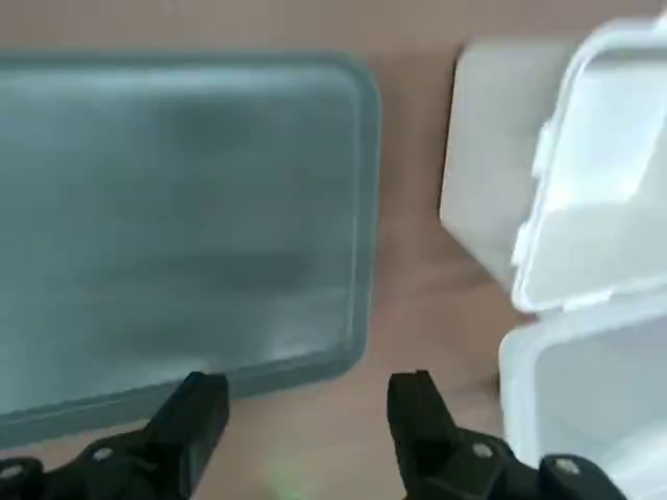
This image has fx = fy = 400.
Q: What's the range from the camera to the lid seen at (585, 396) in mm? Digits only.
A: 358
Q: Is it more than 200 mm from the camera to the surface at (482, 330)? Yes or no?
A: Yes
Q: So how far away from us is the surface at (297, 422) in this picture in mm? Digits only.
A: 383
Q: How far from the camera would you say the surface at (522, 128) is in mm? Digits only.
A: 202
